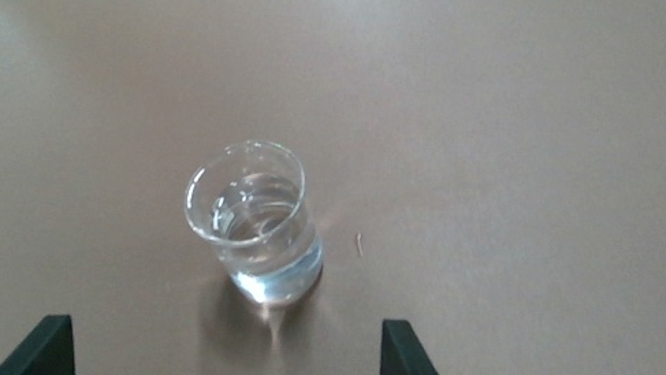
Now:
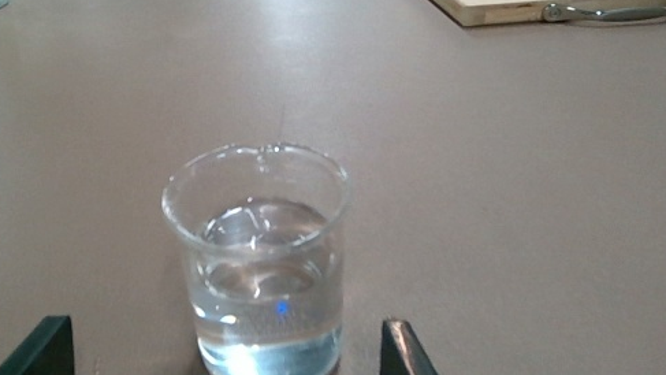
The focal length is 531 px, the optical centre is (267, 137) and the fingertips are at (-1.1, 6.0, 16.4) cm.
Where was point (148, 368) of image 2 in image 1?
[194, 288]
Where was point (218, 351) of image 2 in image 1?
[238, 278]
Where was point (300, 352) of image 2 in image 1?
[293, 270]
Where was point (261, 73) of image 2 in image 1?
out of view
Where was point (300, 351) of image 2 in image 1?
[292, 269]
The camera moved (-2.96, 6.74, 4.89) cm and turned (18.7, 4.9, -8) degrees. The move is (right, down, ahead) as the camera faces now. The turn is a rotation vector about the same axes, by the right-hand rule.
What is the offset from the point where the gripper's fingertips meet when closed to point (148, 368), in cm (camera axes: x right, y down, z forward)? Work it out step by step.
Match in image 1: (194, 288)
Lens distortion: small
With the camera's turn undone = (194, 288) rotated by (-18.7, -4.9, 8) degrees = (93, 489)
Parallax in y = 489 − 368 = 121 px
Pixels from centre = 489 − 137 = 352 px
Depth = (focal length × move down − pixels from centre × move ahead) ÷ parallax = (531 × 6.74 − 352 × 4.89) ÷ 121 = (3578.94 − 1721.28) ÷ 121 = 1857.66 ÷ 121 = 15.4 cm
Right of the camera = (x − centre x) × depth ÷ focal length = (148 − 267) × 15.4 ÷ 531 = -3.5 cm
Down from the camera = (y − centre y) × depth ÷ focal length = (368 − 137) × 15.4 ÷ 531 = 6.7 cm
From the fingertips = (right, down, depth) − fingertips = (-3.5, 6.7, 15.4) − (-1.1, 6.0, 16.4) = (-2.4, 0.7, -1.0) cm
Between the fingers? maybe
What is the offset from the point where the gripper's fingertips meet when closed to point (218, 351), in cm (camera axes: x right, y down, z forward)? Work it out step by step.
Match in image 1: (238, 278)
Lens distortion: small
With the camera's turn undone = (238, 278) rotated by (-18.7, -4.9, 8) degrees = (147, 481)
Parallax in y = 481 − 351 = 130 px
Pixels from centre = 481 − 137 = 344 px
Depth = (focal length × move down − pixels from centre × move ahead) ÷ parallax = (531 × 6.74 − 344 × 4.89) ÷ 130 = (3578.94 − 1682.16) ÷ 130 = 1896.78 ÷ 130 = 14.6 cm
Right of the camera = (x − centre x) × depth ÷ focal length = (218 − 267) × 14.6 ÷ 531 = -1.3 cm
Down from the camera = (y − centre y) × depth ÷ focal length = (351 − 137) × 14.6 ÷ 531 = 5.9 cm
From the fingertips = (right, down, depth) − fingertips = (-1.3, 5.9, 14.6) − (-1.1, 6.0, 16.4) = (-0.2, -0.1, -1.8) cm
Between the fingers? yes
